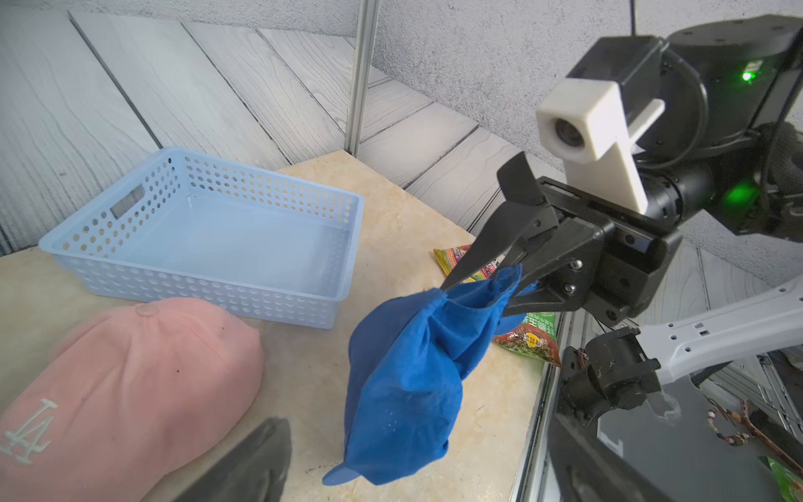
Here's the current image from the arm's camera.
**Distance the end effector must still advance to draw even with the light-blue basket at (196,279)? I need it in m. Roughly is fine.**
about 0.23 m

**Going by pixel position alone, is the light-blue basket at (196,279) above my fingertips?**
yes

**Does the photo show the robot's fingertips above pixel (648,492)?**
yes

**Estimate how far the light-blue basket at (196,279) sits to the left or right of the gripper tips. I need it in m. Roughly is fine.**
left by 0.25 m

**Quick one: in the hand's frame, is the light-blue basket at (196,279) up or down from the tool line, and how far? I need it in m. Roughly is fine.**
down by 0.07 m

